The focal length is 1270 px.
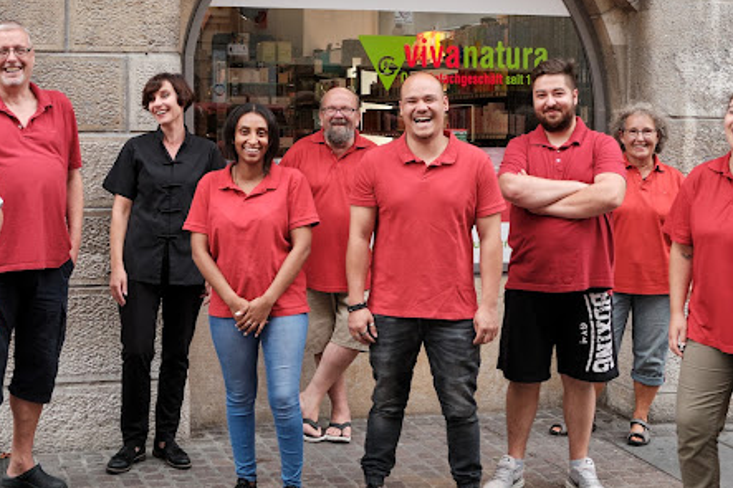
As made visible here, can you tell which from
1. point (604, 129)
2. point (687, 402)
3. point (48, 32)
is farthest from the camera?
point (604, 129)

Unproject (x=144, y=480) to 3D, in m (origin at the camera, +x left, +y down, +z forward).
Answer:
(1.07, 1.14, 6.09)

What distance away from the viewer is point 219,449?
679 centimetres

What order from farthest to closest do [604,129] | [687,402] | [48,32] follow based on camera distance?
[604,129], [48,32], [687,402]

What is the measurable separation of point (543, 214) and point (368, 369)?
2.20m

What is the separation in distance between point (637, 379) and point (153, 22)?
11.0 ft

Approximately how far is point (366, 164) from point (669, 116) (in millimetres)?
2872

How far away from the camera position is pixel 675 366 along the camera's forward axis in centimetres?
768

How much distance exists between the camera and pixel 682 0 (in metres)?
7.69

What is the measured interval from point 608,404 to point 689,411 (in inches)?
115

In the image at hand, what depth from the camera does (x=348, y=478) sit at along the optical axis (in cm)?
622

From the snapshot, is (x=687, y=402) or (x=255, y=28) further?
(x=255, y=28)

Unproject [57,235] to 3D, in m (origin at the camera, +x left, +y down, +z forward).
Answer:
(1.41, -0.04, 5.75)

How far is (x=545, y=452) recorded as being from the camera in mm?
6838

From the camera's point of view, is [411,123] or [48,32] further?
[48,32]

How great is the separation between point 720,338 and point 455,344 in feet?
3.57

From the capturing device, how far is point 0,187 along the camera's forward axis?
5.57 m

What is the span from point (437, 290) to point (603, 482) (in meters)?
1.60

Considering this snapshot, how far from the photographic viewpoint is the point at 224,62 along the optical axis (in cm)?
734

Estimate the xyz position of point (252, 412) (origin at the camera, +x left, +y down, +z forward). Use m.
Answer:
(0.50, 0.74, 5.59)

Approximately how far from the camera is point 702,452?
201 inches

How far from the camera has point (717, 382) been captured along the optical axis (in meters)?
5.07

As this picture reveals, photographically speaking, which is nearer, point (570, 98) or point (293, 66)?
point (570, 98)
